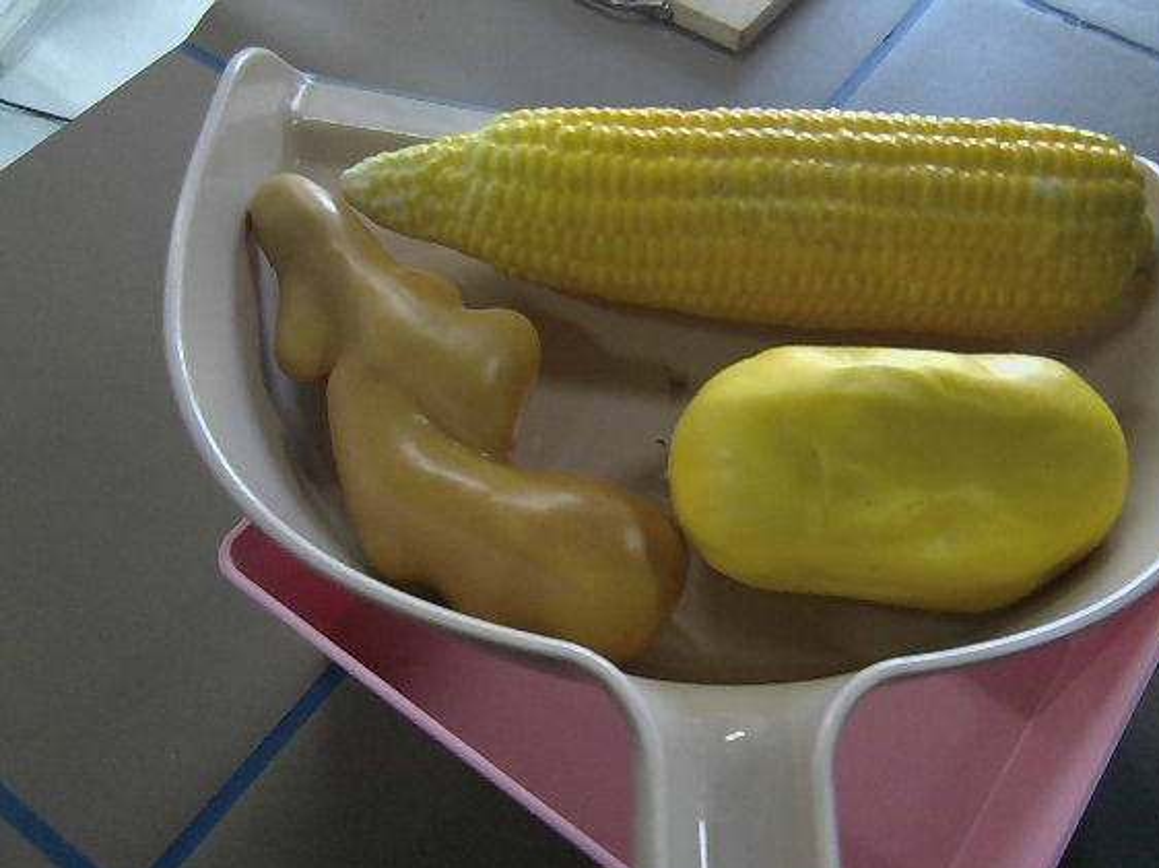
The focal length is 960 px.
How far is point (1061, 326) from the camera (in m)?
0.221
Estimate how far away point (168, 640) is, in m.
0.462
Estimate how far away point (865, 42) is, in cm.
67.5
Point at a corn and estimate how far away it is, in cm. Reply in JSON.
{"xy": [790, 217], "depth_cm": 20.9}
